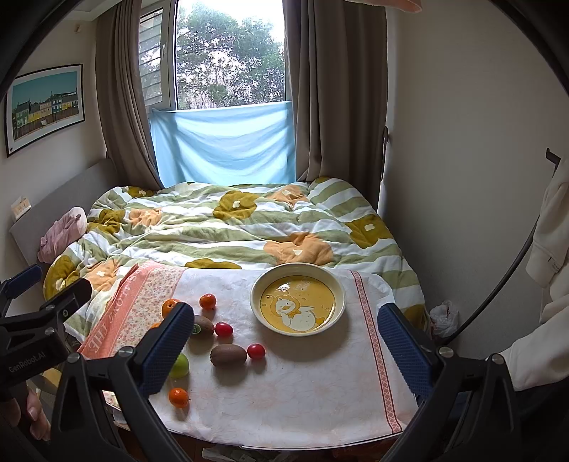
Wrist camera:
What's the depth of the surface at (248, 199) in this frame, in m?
1.133 metres

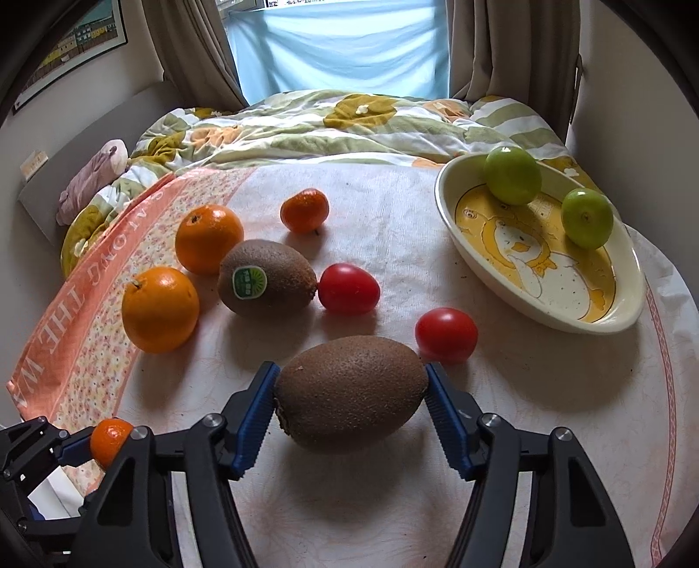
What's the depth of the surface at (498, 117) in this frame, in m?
0.700 metres

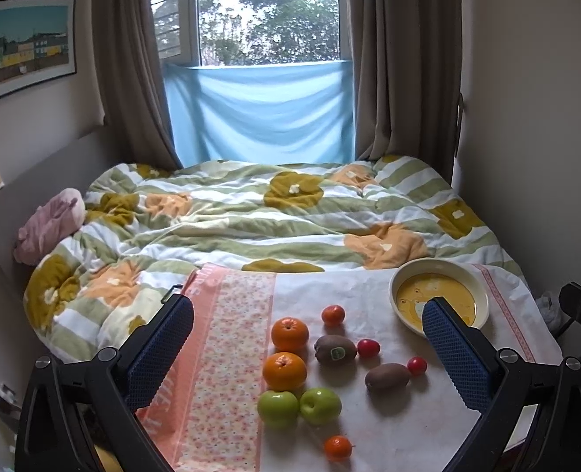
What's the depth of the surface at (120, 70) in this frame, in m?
1.123 metres

